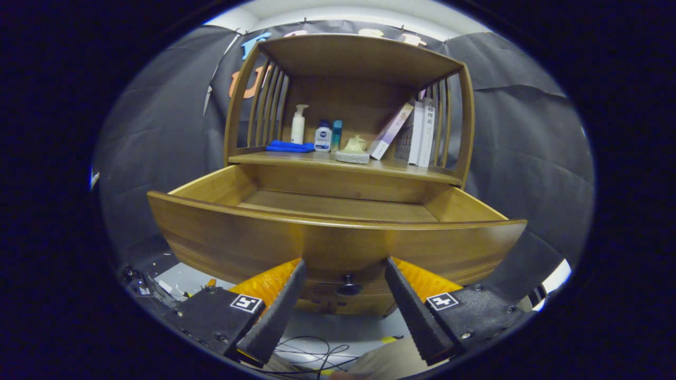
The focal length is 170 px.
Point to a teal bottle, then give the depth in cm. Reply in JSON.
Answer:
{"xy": [336, 134], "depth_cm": 59.8}

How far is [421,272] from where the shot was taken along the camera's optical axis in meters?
0.102

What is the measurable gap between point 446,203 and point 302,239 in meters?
0.357

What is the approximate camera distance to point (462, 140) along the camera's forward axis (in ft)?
1.031

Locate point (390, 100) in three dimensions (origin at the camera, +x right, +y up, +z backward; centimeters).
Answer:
(19.1, 42.6, -57.6)

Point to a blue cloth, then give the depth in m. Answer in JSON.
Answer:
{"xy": [289, 146], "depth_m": 0.511}

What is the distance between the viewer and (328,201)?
1.376 ft

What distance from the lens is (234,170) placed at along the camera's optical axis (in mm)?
313

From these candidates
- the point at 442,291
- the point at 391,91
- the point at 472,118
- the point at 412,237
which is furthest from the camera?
the point at 391,91

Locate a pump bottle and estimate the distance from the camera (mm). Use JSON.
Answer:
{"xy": [299, 123], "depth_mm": 547}

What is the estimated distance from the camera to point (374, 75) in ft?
1.525

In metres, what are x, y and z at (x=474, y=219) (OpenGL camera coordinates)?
(0.245, -0.060, -0.241)

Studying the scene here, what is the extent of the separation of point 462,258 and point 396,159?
524 mm

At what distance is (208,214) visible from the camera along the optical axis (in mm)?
116

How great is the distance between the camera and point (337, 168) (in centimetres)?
33.0

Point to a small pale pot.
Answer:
(354, 150)

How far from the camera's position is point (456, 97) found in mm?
701

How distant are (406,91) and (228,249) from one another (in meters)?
0.791

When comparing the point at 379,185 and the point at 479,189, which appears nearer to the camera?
the point at 379,185

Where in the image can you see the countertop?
[412,170]

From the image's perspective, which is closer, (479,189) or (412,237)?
(412,237)

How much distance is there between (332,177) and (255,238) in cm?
31.9
